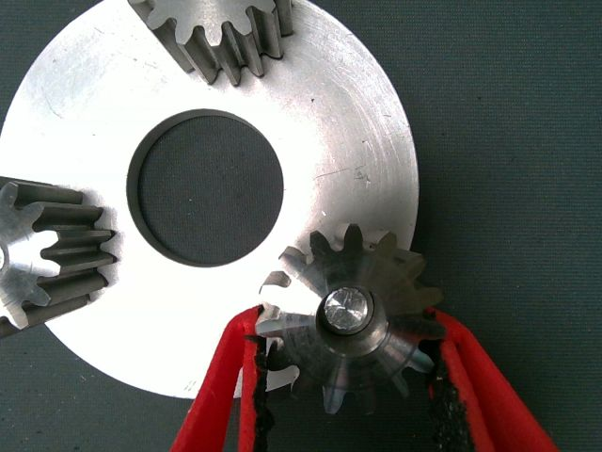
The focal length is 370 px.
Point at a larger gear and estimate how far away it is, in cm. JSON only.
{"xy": [354, 371], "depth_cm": 7.7}
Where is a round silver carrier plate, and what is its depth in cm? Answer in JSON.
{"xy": [356, 140], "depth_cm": 11.5}
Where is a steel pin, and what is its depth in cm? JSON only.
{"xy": [344, 309], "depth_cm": 7.9}
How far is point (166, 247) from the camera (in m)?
0.12
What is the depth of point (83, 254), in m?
0.11
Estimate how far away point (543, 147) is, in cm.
12.7
